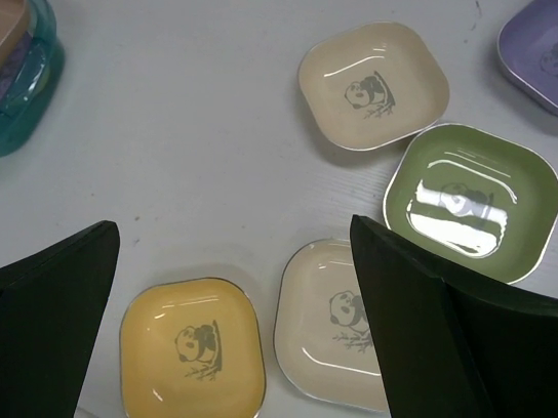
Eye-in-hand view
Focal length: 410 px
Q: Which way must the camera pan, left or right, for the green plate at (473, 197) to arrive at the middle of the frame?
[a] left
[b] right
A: b
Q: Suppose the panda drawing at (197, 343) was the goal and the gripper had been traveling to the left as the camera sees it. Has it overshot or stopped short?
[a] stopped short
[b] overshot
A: a
